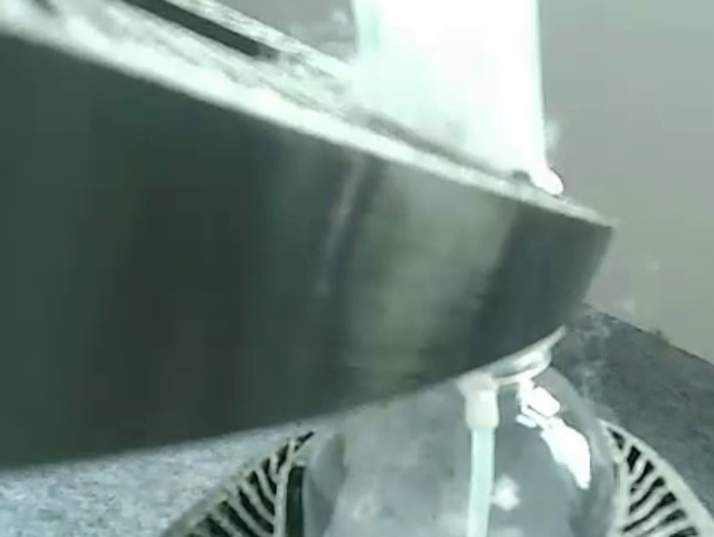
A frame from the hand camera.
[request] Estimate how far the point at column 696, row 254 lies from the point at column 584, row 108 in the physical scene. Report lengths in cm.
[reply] Close to 10.9 cm.
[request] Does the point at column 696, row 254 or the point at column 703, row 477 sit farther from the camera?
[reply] The point at column 696, row 254 is farther.
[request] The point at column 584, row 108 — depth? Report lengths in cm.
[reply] Maybe 43.6 cm.
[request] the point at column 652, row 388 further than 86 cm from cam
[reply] no
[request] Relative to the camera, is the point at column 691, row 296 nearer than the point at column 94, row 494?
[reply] no
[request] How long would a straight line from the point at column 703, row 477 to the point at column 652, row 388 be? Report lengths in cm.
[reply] Somewhere around 6.7 cm.
